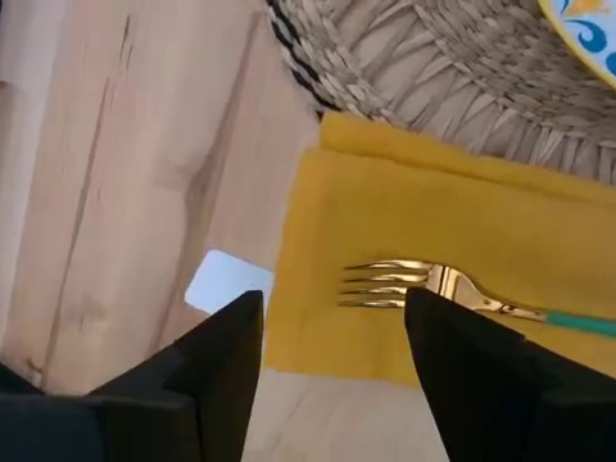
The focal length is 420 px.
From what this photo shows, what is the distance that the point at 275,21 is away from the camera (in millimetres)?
212

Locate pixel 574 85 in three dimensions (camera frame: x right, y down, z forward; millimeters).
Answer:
(111, -61, 174)

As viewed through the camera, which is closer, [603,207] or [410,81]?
[603,207]

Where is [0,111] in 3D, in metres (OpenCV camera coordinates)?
(-0.218, -0.085, 0.288)

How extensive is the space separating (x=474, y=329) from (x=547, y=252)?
12.0 centimetres

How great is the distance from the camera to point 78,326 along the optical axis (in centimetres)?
29.3

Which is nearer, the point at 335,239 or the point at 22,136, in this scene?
the point at 335,239

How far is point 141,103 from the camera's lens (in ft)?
0.81

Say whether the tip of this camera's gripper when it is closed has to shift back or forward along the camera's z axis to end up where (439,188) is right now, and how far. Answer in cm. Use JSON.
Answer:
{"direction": "forward", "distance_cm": 7.4}

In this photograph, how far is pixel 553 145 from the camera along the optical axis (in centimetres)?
18.2

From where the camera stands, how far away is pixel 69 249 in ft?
0.94

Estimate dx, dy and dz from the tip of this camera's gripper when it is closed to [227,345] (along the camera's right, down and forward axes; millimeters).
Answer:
(-22, 0, -39)

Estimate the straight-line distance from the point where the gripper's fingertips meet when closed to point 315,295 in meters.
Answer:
0.09

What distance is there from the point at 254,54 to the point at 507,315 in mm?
180

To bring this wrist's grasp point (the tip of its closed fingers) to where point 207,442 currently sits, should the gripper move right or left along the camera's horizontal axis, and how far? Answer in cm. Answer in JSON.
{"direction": "left", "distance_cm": 2.3}

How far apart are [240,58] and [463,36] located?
0.11m

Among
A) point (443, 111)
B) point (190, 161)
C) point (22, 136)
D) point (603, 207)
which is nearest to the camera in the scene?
point (603, 207)

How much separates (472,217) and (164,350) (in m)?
0.15

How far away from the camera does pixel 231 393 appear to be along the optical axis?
7.1 centimetres

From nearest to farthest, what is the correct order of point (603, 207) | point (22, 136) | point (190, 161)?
point (603, 207)
point (190, 161)
point (22, 136)

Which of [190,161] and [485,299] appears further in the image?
[190,161]

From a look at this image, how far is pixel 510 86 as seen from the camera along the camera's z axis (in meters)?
0.18

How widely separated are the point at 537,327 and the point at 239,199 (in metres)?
0.16

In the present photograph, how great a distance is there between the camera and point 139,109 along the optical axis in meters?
0.25

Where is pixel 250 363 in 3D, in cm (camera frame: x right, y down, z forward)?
(-1.2, 2.8, 8.6)

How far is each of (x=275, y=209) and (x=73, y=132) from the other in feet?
0.49

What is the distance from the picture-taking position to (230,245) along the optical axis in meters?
0.24
